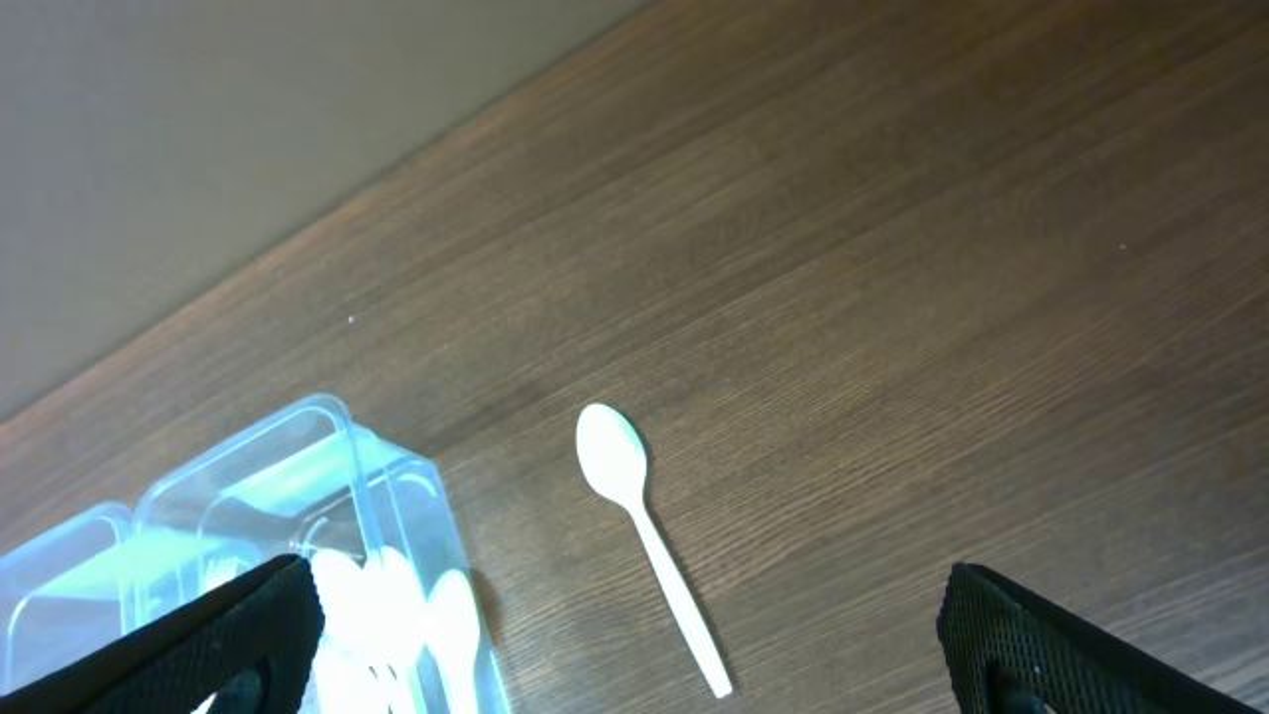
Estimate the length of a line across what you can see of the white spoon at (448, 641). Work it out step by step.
True size ≈ 2.7 cm
Edges: (429, 641), (478, 641)
Apparent size = 478 - 429 = 49 px
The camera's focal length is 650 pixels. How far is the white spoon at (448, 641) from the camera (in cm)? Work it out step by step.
Distance from the camera = focal length · true size / apparent size = 650 · 2.7 / 49 = 35.8 cm
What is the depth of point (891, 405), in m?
0.339
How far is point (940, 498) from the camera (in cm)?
31.6
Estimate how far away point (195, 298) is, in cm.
51.4
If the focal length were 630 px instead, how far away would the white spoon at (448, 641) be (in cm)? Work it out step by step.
Distance from the camera = focal length · true size / apparent size = 630 · 2.7 / 49 = 34.7 cm
